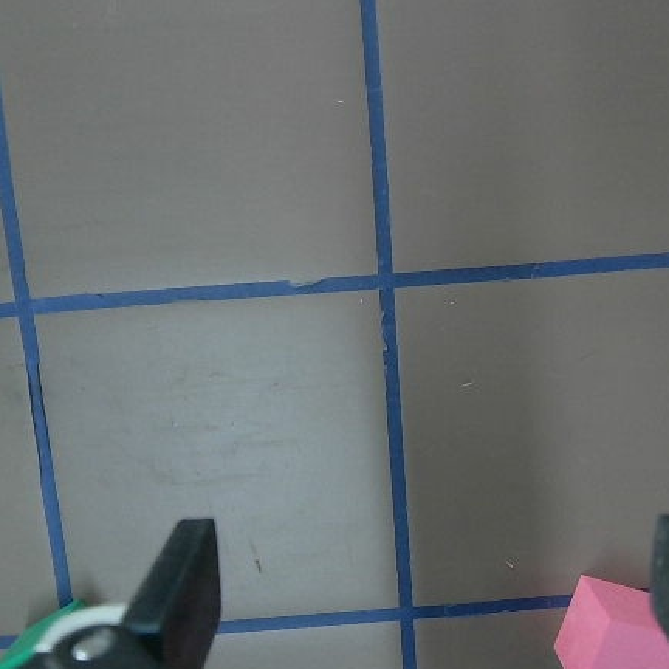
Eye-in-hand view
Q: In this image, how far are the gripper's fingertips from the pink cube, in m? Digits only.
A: 0.365
